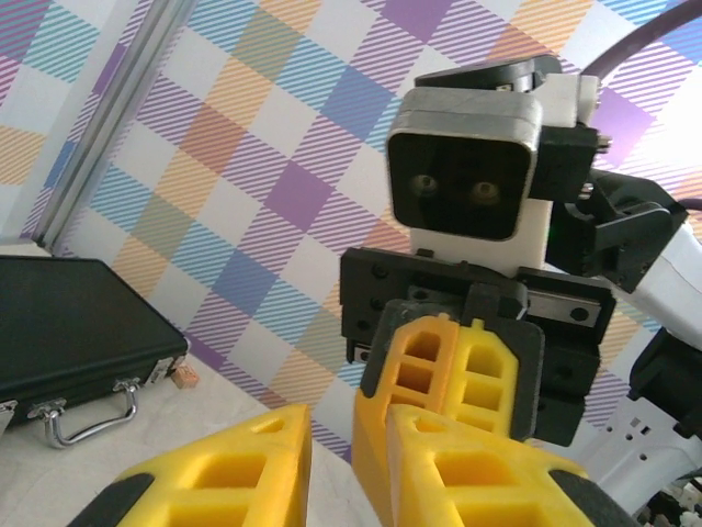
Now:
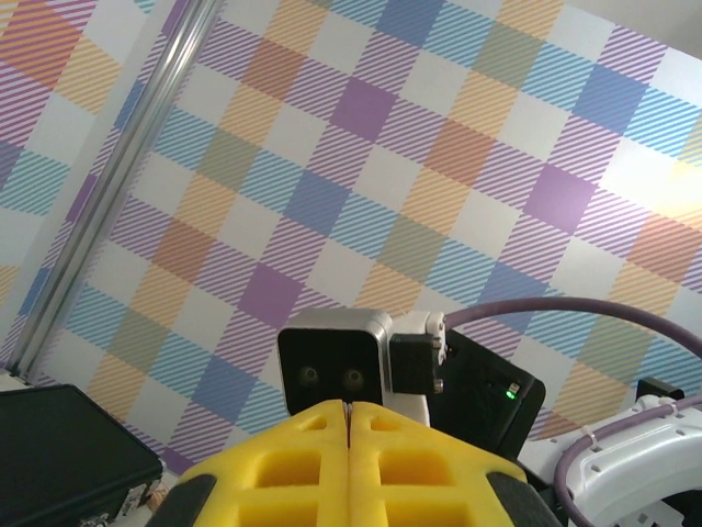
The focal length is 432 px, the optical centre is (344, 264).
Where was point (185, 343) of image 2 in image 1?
[209, 234]
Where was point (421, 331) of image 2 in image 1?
moved
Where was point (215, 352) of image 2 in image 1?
[238, 247]
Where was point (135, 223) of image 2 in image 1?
[164, 104]
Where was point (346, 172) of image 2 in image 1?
[391, 73]
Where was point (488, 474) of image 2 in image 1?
on the gripper
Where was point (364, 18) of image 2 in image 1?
out of view
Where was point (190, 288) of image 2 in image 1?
[217, 179]
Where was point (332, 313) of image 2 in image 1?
moved
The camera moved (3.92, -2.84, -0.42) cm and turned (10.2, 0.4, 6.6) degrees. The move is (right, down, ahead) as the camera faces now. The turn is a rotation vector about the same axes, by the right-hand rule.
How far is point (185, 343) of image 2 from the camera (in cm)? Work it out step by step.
In image 1: (209, 234)
Lens distortion: small
Corrected for the turn = (209, 234) rotated by (-10.2, -0.4, -6.6) degrees = (207, 327)
Parallax in x = 207 − 185 = 22 px
Pixels from centre = 207 − 344 = -137 px
Depth = (focal length × move right − pixels from centre × move ahead) ÷ parallax = (432 × 3.92 − (-137) × (-0.42)) ÷ 22 = (1693.44 − 57.54) ÷ 22 = 1635.9 ÷ 22 = 74.4 cm
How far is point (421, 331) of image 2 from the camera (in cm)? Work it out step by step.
In image 1: it moved, so can't triangulate
Estimated depth ≈ 16.3 cm
